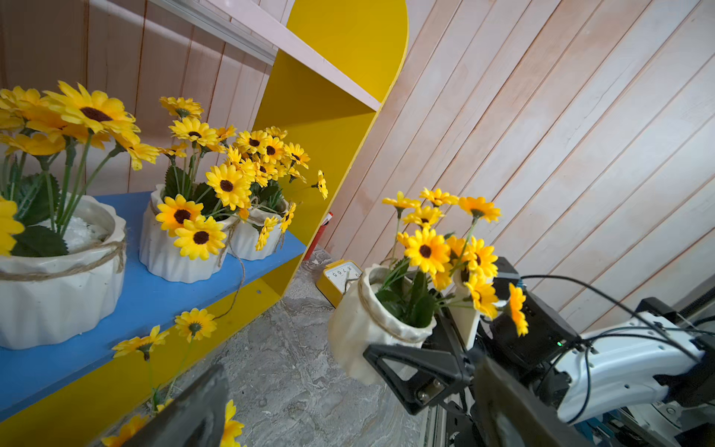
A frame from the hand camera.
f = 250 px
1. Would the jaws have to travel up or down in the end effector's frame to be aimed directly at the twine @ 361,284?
For pointing at the twine @ 361,284, the required vertical shift in the gripper's own frame is down.
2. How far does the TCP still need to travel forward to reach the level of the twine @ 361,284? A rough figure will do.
13 centimetres.
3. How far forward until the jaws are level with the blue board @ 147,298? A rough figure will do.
That'd be 13 centimetres.
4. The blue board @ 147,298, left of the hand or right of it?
For the blue board @ 147,298, it's left.
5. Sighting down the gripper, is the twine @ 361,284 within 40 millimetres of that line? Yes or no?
no
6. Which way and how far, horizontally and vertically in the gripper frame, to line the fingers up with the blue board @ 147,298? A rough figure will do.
Move the gripper 21 centimetres to the left and 9 centimetres down.
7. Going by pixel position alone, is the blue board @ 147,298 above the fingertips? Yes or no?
Yes.
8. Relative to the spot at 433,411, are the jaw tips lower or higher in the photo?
The jaw tips are higher in the photo.
